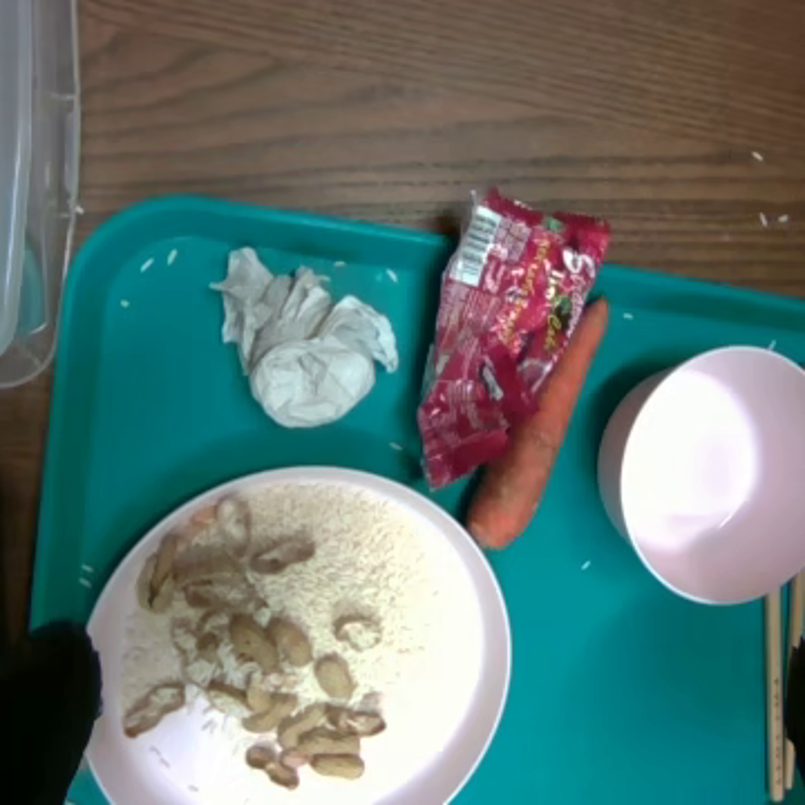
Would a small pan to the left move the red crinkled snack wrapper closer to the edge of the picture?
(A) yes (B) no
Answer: (A) yes
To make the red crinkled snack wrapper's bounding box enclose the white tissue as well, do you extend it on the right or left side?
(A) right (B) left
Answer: (B) left
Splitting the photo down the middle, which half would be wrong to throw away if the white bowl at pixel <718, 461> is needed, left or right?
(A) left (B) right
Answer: (B) right
